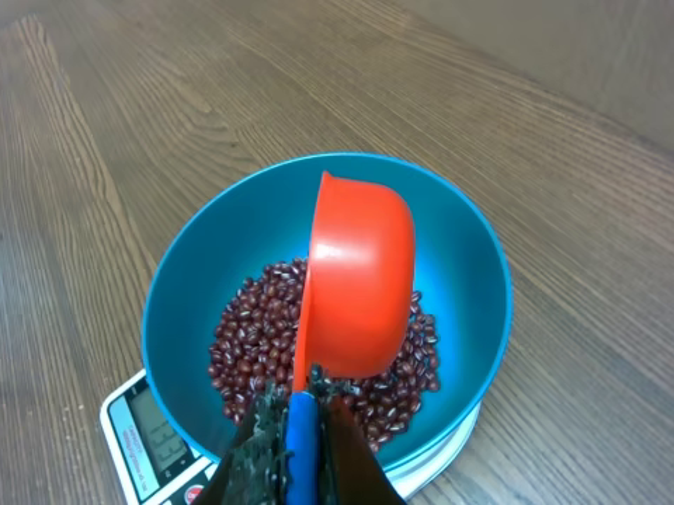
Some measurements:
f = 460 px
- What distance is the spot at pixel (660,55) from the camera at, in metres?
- Roughly 0.322 metres.
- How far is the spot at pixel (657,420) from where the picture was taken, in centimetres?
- Roughly 25.0 centimetres.
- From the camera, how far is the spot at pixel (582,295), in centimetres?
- Roughly 29.7 centimetres.
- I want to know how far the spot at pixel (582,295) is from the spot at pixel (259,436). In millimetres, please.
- Roughly 282 millimetres.
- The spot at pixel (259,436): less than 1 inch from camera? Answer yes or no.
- No.
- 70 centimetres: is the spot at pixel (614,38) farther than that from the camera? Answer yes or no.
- No.
